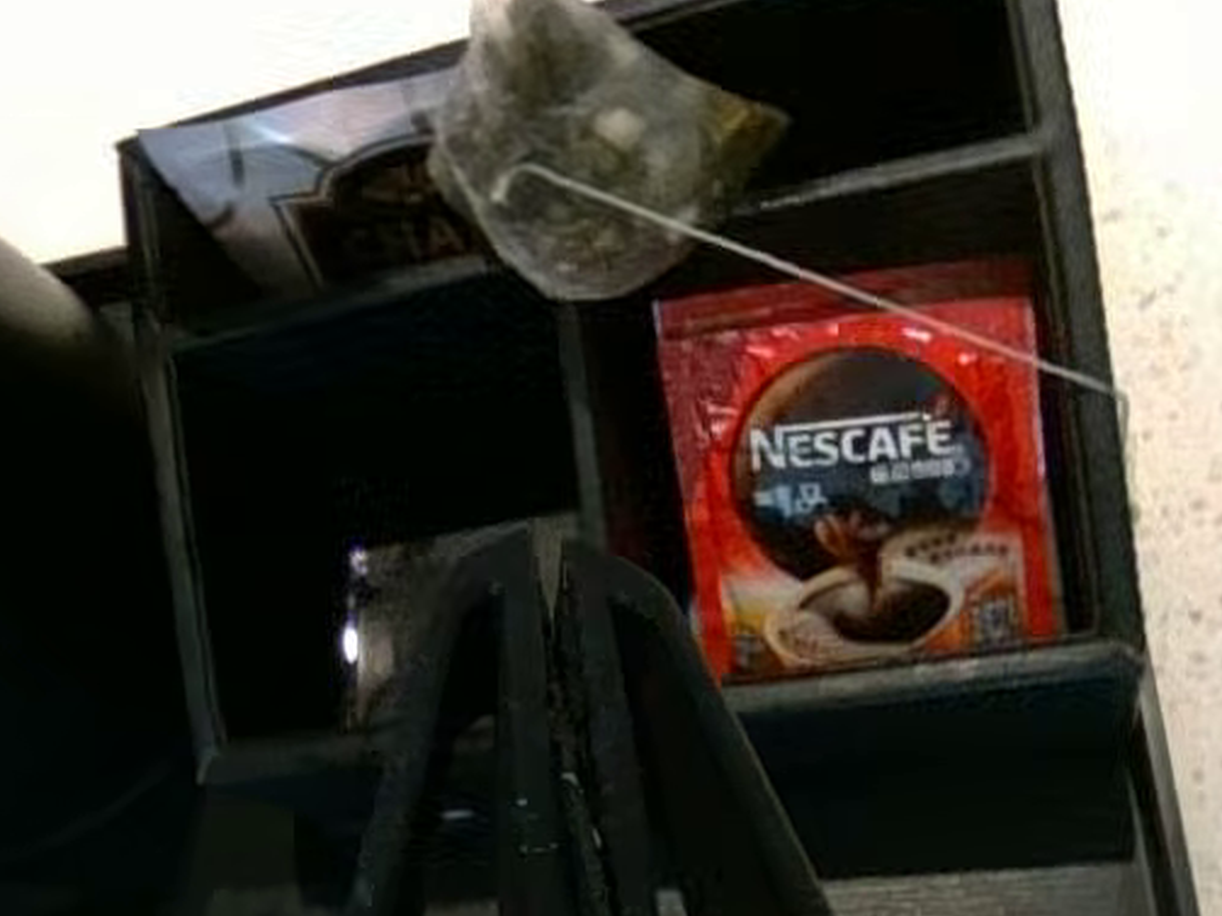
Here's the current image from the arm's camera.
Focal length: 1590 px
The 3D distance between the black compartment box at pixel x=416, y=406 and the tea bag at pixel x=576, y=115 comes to 3 inches.
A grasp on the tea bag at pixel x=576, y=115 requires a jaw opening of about 2 inches.
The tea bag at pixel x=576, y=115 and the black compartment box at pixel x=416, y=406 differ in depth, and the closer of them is the tea bag.
